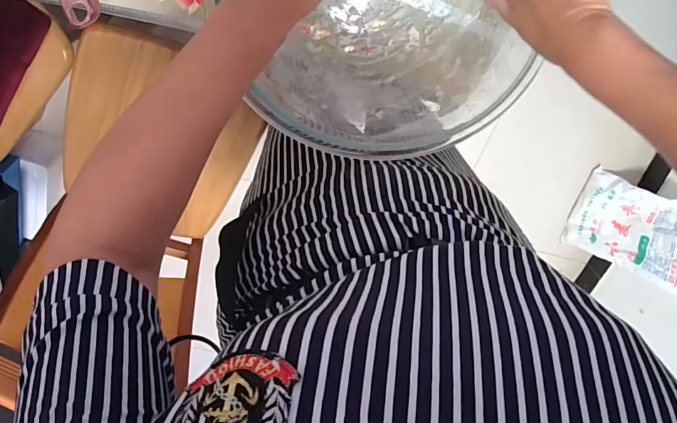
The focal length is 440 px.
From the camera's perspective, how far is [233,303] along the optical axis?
35.3 cm

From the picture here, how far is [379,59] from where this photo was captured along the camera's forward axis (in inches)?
17.67

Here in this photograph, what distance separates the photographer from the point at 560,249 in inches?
62.63

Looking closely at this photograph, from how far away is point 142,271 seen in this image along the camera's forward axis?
0.256 meters

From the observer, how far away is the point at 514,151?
163.2 centimetres

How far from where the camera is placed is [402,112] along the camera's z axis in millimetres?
432

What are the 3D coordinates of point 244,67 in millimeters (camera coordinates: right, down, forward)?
(-68, -101, 293)

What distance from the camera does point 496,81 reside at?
40.2 centimetres

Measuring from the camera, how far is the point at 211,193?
2.769 ft

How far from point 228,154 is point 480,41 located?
540 mm

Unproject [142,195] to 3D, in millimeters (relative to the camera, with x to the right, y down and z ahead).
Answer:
(-121, -10, 249)

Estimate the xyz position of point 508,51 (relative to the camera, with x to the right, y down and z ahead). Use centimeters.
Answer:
(16.7, -16.3, 39.5)

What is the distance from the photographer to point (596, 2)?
0.852 ft
